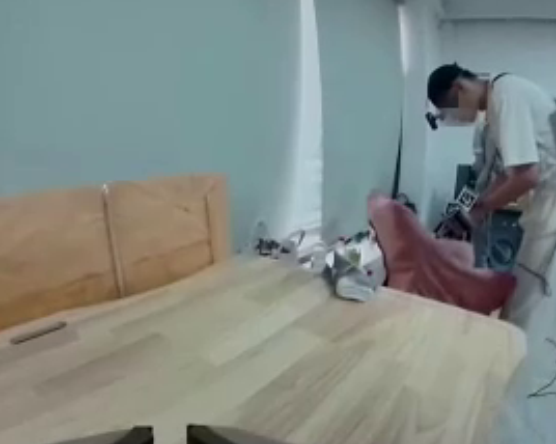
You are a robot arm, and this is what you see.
How far from the camera would you say the spot at (395, 57) is (centimetres)? Leave out the unit.
302.6
How far from the camera would you say the spot at (59, 75) is (centimetres)? Leave out the unit.
73.3
How far from the camera would you say the spot at (218, 245) is (centimetres)? Leave out the unit.
99.6
How far from the camera would you say the spot at (73, 291) is (centimetres)? Leave out the unit.
59.2
How far from the camera would you say the spot at (343, 169) is (centimetres)? Leave out the unit.
228.6
How far from the camera would you say the spot at (131, 9) is (centimetres)? Leave out the unit.
90.1
